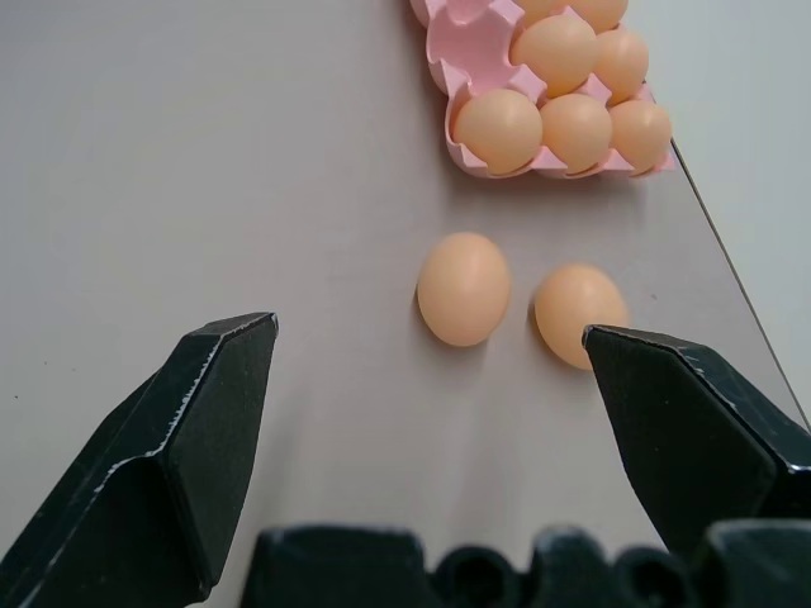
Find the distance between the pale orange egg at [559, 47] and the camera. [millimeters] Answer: I'd say 249 millimeters.
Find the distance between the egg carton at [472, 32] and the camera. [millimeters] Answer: I'd say 242 millimeters.
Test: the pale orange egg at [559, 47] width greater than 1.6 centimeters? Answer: Yep.
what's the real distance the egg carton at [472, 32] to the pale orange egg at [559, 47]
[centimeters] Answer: Estimated: 4.5 centimeters.
